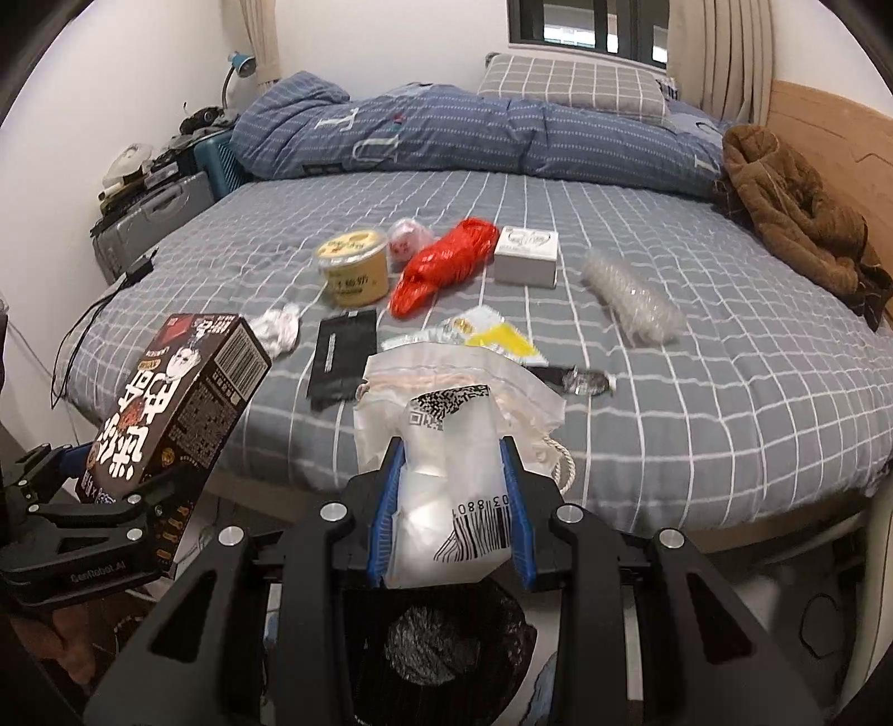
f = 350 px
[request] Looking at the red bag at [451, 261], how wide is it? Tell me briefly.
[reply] roughly 4.8 cm
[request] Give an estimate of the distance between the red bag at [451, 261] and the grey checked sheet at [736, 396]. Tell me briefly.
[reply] approx 32.6 cm
